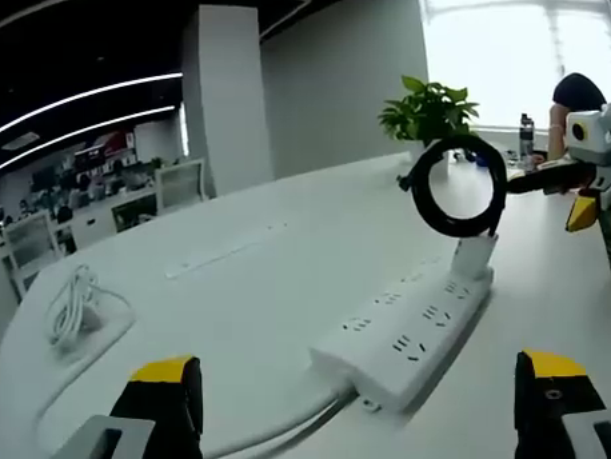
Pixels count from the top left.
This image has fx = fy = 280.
Determine the distance from the spot at [318, 99] to the spot at [332, 52]. Answer in mm. -> Approx. 582 millimeters
Determine the distance from the spot at [338, 24] to the spot at [430, 436]. Answer in mm. -> Approx. 3352 millimeters
Determine the distance from the spot at [292, 232] to the spot at [316, 431]. Answer in mm. -> Approx. 411 millimeters
For this image, determine the depth of the spot at [318, 99]. Answer in mm. -> Approx. 3024 millimeters
Tell me the distance from the viewpoint to the spot at [292, 232]. Answer in mm. -> Approx. 551 millimeters
How far does the camera sit from the spot at [338, 24] (mm)? -> Approx. 2494 millimeters
Is the spot at [430, 436] set back farther from the camera than the spot at [332, 52]? Return a boolean. -> False
